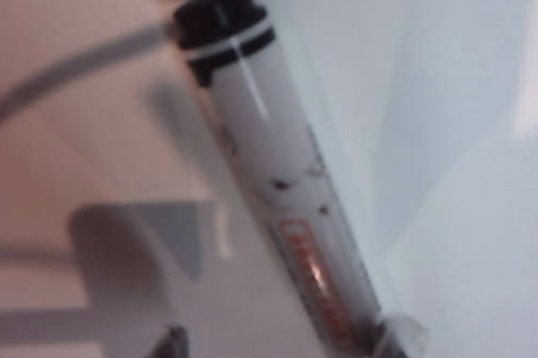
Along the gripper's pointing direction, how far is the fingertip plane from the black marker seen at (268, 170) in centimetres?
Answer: 1.4
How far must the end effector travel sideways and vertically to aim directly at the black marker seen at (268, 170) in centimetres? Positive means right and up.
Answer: (-0.3, +2.8)
